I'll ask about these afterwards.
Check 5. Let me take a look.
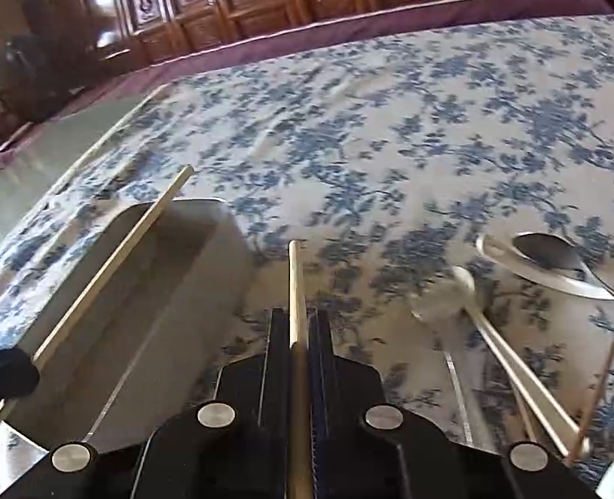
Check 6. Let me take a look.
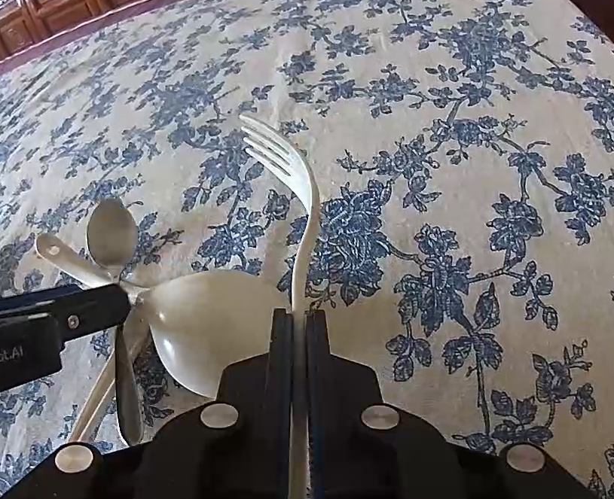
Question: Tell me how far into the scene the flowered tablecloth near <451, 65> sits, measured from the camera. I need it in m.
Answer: About 0.276 m

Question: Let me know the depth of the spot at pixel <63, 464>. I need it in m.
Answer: About 0.064 m

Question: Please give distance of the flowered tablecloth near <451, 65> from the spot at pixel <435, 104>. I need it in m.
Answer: About 0.049 m

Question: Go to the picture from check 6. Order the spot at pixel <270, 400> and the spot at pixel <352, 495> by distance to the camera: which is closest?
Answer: The spot at pixel <352, 495>

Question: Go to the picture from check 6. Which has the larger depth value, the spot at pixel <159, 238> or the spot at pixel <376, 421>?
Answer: The spot at pixel <159, 238>

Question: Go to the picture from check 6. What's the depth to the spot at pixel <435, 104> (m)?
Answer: About 0.251 m

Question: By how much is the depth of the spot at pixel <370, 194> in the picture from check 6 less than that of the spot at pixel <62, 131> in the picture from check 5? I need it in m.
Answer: 0.673 m

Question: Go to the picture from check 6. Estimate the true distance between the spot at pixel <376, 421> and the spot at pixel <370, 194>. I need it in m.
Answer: About 0.154 m

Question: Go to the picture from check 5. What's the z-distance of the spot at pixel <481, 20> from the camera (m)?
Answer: About 0.867 m

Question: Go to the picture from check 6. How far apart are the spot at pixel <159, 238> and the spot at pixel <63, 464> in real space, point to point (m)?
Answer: About 0.185 m

